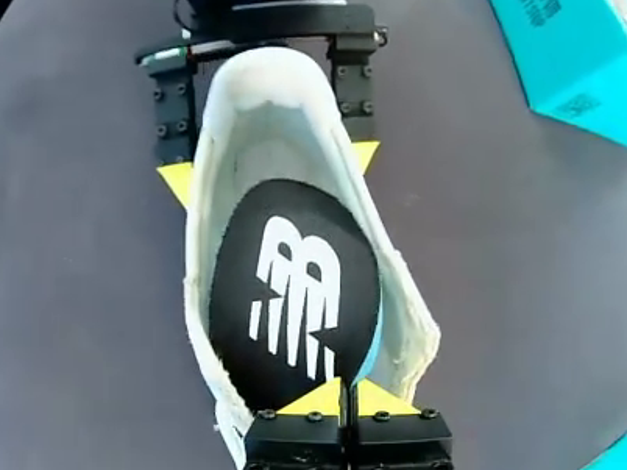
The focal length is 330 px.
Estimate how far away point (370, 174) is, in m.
0.225
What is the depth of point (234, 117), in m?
0.111
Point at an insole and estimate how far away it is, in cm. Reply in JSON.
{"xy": [294, 292], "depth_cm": 11.9}
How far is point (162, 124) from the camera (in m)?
0.138
